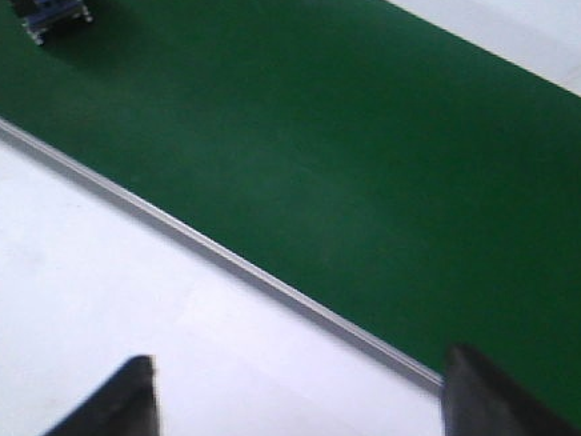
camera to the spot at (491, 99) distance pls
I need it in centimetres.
31.0

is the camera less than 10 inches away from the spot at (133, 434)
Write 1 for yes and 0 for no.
1

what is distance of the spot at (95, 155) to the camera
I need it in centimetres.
30.7

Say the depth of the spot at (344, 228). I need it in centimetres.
29.5

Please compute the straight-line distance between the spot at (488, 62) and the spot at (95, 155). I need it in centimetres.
19.1

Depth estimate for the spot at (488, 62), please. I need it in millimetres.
315

